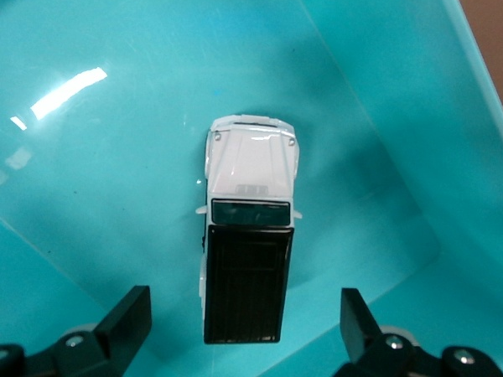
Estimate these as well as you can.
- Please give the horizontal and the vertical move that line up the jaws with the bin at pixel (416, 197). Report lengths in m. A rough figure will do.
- right 0.11 m, up 0.04 m
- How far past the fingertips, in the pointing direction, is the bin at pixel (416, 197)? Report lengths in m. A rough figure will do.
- about 0.06 m
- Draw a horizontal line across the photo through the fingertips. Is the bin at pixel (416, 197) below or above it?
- above
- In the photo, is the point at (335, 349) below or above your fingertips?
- below
